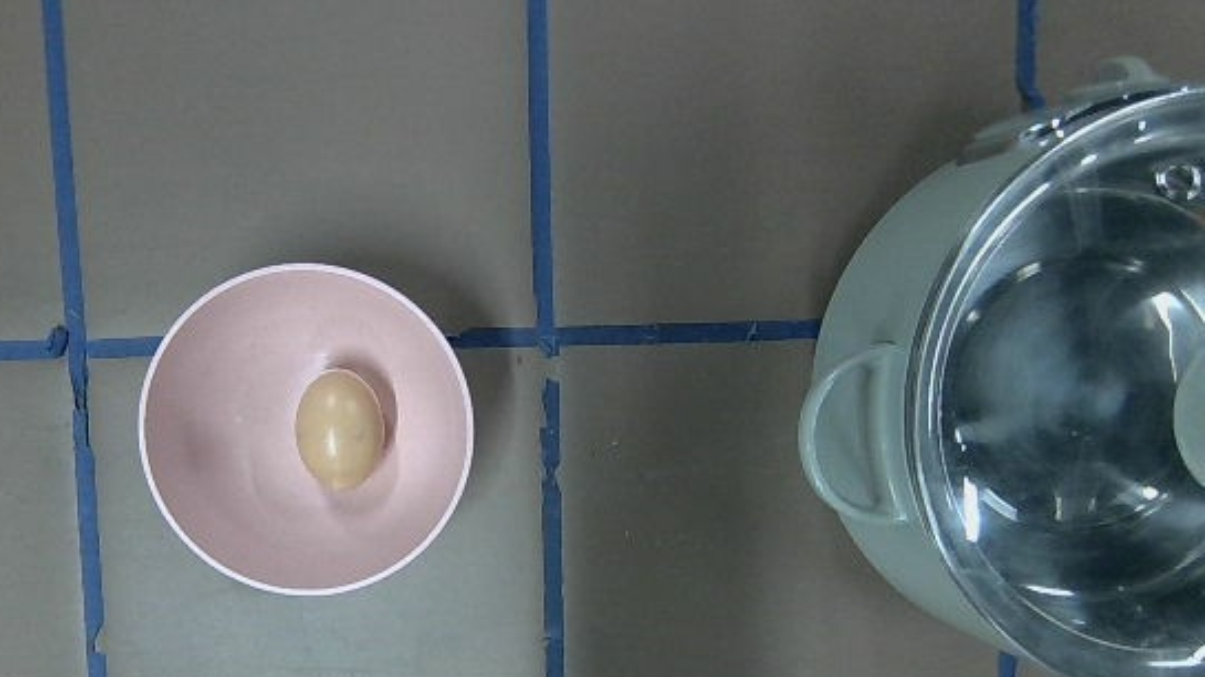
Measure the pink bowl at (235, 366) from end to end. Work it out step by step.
True size ~ 14.9 cm
Endpoints: (140, 429), (472, 429)
Apparent size = 472 - 140 = 332 px
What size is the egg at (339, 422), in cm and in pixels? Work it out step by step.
True size ~ 5.8 cm
Endpoints: (339, 370), (339, 490)
Apparent size = 490 - 370 = 120 px
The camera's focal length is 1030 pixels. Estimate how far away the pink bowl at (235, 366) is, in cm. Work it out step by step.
Depth = focal length * true size / apparent size = 1030 * 14.9 / 332 = 46.2 cm
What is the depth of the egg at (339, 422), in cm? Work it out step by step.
Depth = focal length * true size / apparent size = 1030 * 5.8 / 120 = 49.8 cm
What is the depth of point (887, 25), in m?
0.509
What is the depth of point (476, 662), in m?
0.539
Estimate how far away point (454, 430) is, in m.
0.472
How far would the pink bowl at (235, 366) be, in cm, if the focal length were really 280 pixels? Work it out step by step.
Depth = focal length * true size / apparent size = 280 * 14.9 / 332 = 12.6 cm
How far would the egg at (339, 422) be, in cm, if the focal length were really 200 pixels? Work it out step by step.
Depth = focal length * true size / apparent size = 200 * 5.8 / 120 = 9.7 cm
